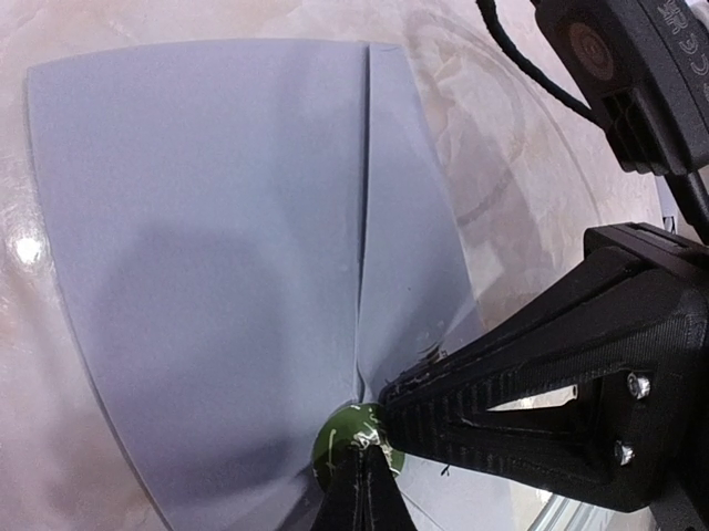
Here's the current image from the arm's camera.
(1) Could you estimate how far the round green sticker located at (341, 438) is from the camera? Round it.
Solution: From where the picture was taken, the round green sticker located at (341, 438) is about 9 cm away.
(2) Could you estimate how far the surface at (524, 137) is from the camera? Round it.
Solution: From where the picture was taken, the surface at (524, 137) is about 16 cm away.
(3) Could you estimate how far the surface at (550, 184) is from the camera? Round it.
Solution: From where the picture was taken, the surface at (550, 184) is about 18 cm away.
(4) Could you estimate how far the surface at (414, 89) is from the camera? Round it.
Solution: From where the picture was taken, the surface at (414, 89) is about 12 cm away.
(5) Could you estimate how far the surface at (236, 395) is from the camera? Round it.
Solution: From where the picture was taken, the surface at (236, 395) is about 8 cm away.
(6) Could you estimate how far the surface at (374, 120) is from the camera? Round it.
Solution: From where the picture was taken, the surface at (374, 120) is about 11 cm away.
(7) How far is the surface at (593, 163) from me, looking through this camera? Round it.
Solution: The camera depth at the surface at (593, 163) is 22 cm.
